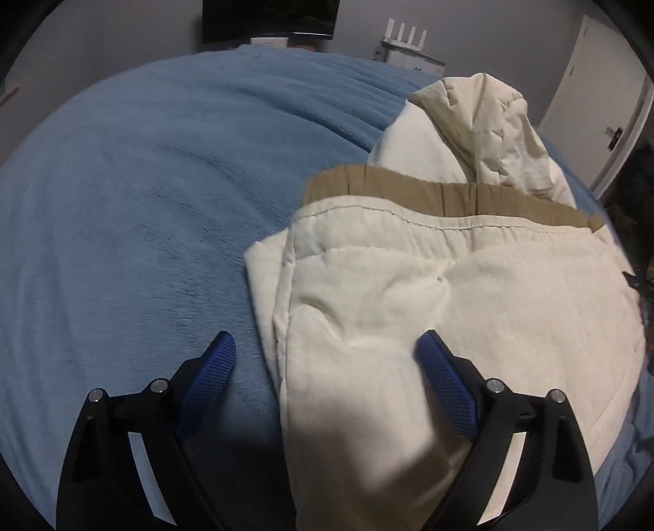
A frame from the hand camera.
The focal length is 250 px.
From where the picture was taken, pixel (419, 263) is about 4.9 in away.
From pixel (419, 263) to pixel (307, 464) it is 4.3 in.
Pixel (487, 115) and pixel (240, 164) sit about 8.4 in from each other.
